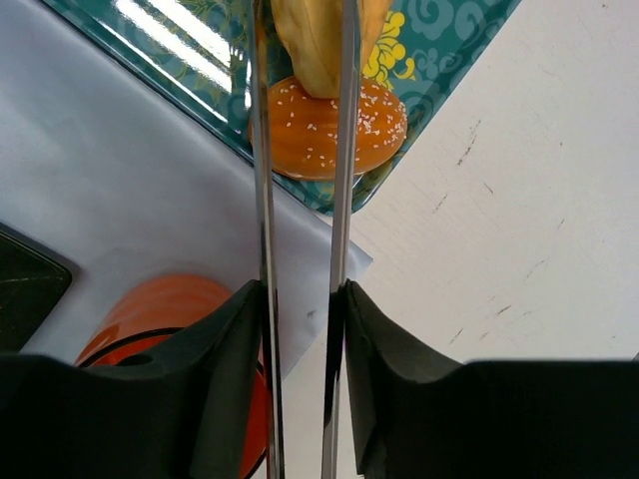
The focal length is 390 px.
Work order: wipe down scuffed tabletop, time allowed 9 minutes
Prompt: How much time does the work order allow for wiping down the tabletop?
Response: The work order allows 9 minutes.

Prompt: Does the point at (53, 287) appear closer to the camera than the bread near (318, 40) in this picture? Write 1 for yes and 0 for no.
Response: 0

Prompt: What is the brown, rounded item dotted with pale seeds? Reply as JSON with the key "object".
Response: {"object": "bread roll"}

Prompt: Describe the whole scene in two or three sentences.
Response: A gripper with two long, shiny metal fingers reaches down over a pale, scuffed surface partly covered by a smooth grey sheet. Beyond the fingertips is a teal patterned tray holding a seed-topped bread roll and a yellow item. A rounded orange object with a black line sits at the lower left, near the corner of something dark.

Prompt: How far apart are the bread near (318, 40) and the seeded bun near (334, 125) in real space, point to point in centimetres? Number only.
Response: 3.9

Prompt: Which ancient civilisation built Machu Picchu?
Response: Machu Picchu was built by the Inca.

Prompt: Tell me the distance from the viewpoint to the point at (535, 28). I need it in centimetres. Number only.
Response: 25.1

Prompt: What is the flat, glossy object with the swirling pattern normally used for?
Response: Carrying or serving food

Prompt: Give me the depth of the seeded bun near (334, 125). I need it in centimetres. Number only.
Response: 18.0

